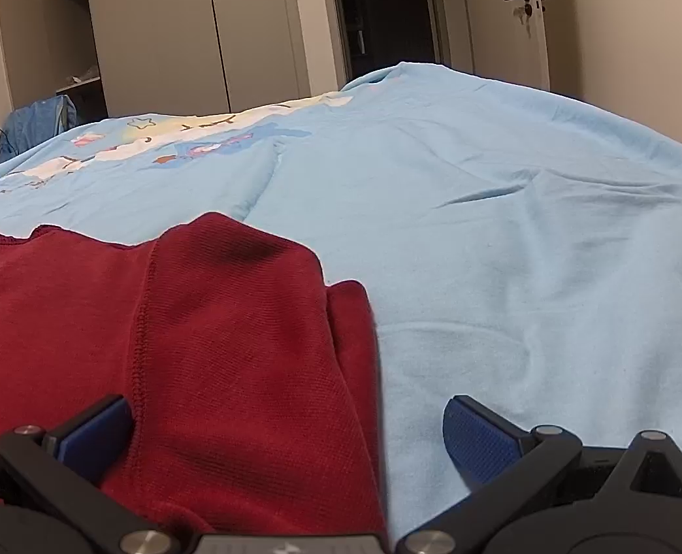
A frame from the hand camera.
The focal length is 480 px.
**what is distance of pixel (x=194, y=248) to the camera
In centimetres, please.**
17.0 cm

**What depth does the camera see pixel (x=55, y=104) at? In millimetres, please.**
2292 mm

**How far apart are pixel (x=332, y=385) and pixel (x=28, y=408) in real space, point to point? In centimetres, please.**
9.6 cm

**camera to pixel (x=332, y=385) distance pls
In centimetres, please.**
13.1 cm

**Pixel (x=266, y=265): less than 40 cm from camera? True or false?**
true

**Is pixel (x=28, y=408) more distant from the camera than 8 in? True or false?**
false

